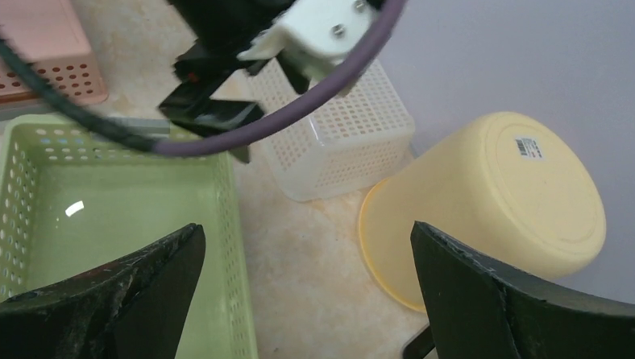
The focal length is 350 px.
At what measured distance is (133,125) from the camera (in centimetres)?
37.5

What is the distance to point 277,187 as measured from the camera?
1.785 feet

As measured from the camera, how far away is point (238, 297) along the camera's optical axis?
0.360 metres

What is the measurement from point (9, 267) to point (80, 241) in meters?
0.100

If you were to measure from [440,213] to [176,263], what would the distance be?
33.7 centimetres

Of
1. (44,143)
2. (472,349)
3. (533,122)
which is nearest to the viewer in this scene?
(472,349)

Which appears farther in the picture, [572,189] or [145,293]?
[572,189]

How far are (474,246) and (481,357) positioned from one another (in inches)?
12.22

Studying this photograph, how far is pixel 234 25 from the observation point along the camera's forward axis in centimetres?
20.7

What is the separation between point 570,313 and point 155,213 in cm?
47.2

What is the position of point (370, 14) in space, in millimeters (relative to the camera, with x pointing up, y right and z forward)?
(80, 25, 168)

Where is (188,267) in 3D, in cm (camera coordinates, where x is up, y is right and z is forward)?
(-3.3, -4.8, 12.8)

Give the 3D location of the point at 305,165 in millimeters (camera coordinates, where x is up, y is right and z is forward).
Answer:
(21, -18, 510)

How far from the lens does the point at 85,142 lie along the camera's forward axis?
377mm

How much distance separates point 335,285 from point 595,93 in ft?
1.431

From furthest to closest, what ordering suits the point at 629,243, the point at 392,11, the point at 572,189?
the point at 629,243 → the point at 572,189 → the point at 392,11

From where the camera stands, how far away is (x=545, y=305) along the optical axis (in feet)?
0.214

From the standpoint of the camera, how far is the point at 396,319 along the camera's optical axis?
51.8 centimetres

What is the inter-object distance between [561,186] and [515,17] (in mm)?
268

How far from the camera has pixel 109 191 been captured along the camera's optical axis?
0.445 metres

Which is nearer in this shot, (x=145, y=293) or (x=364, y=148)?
(x=145, y=293)

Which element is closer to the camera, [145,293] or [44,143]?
[145,293]

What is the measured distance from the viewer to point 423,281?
133mm
